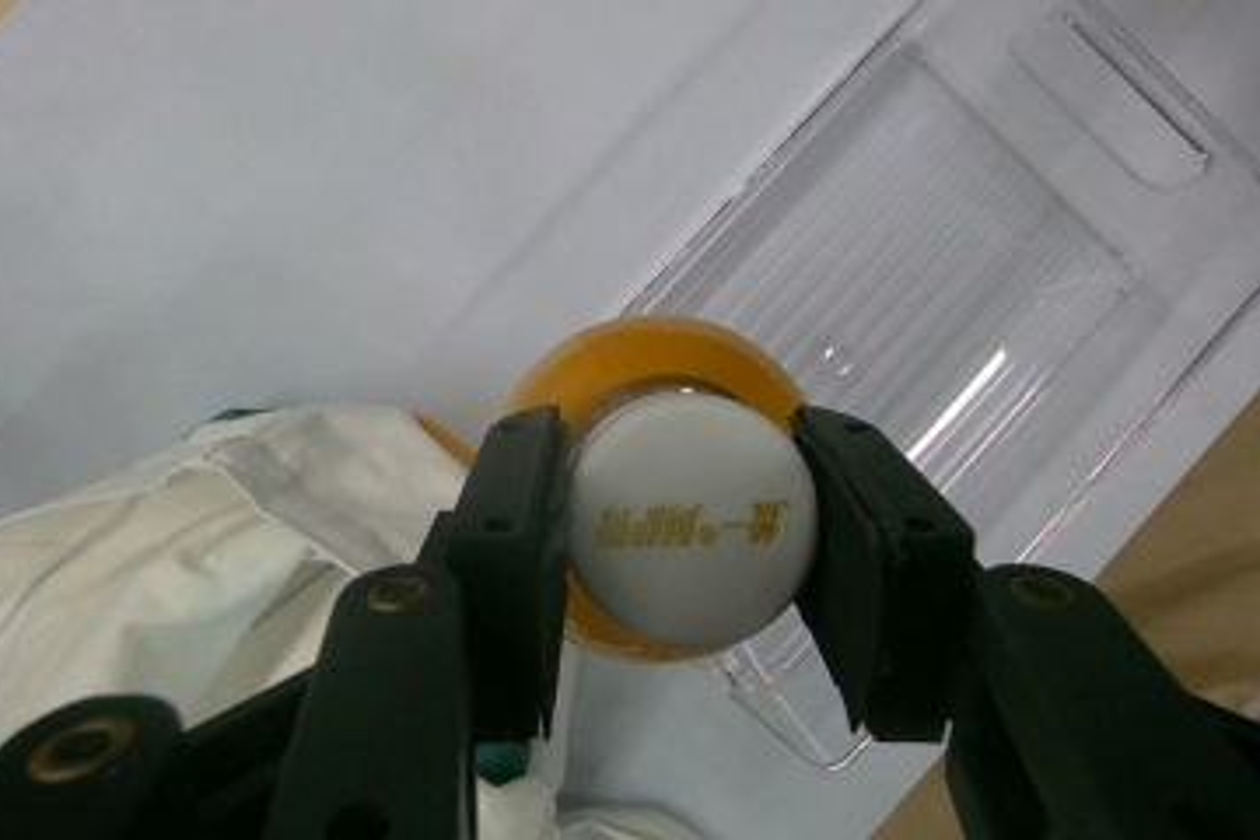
> What's the white cap at (694, 495)'s width?
Edge to edge, the white cap at (694, 495) spans 2.9 centimeters.
> Could you estimate how far the white cap at (694, 495) is from the camera?
The z-distance from the camera to the white cap at (694, 495) is 9.1 centimeters.
